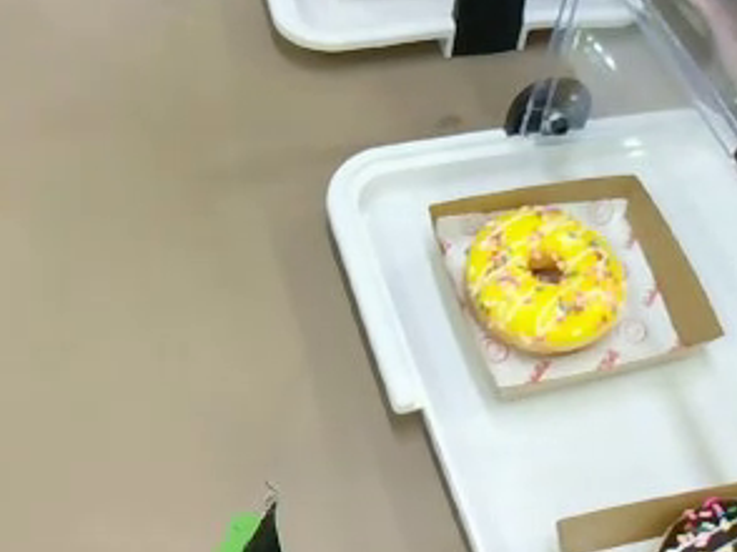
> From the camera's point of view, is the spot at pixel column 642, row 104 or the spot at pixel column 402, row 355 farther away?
the spot at pixel column 642, row 104
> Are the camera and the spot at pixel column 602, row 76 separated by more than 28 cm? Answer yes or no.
yes
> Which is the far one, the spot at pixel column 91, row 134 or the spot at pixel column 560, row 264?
the spot at pixel column 91, row 134
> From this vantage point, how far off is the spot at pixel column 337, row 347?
51.3 cm
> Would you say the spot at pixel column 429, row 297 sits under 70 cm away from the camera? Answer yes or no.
yes
